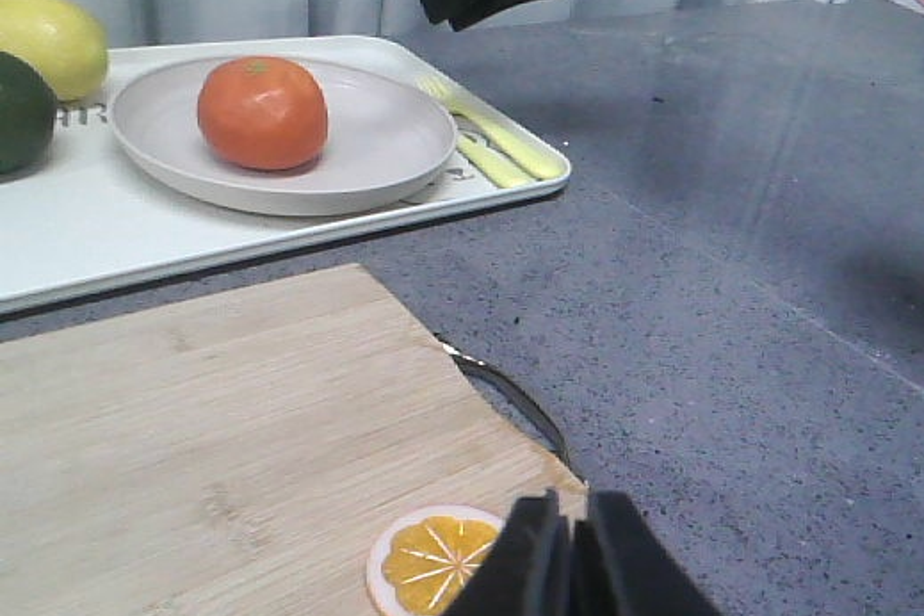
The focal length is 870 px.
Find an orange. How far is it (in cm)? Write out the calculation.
Position in the image: (262, 113)
Edge pixels: (262, 56), (262, 170)
Size in the image = 170 - 56 = 114 px
True size ≈ 6.4 cm
Distance from the camera = focal length × true size / size in the image = 870 × 6.4 / 114 = 48.8 cm
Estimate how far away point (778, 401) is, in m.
0.435
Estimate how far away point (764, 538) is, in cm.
35.9
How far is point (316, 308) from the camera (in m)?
0.406
